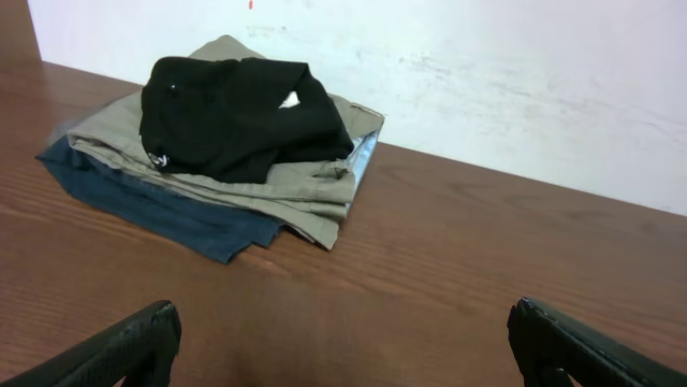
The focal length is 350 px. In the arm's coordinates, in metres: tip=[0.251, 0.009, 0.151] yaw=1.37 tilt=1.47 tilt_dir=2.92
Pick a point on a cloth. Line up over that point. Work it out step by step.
Cloth: pixel (218, 132)
Going straight down, the gripper lands: below the picture
Offset right in the picture ≈ -0.107 m
Offset up in the picture ≈ 0.246 m
Picture right, in the arm's axes = (cos(yaw), sin(yaw)) = (cos(1.37), sin(1.37)) = (0.199, 0.980)
Picture up, in the arm's axes = (-sin(yaw), cos(yaw)) = (-0.980, 0.199)
Move = offset right × picture right + offset up × picture up = -0.107 × (0.199, 0.980) + 0.246 × (-0.980, 0.199) = (-0.262, -0.056) m
New position = tip + move = (0.251, 0.009) + (-0.262, -0.056) = (-0.011, -0.047) m
Distance to move = √((-0.262)² + (-0.056)²) = 0.268 m
Already lined up (within 0.02 m)? 0.268 ≥ 0.02, so no
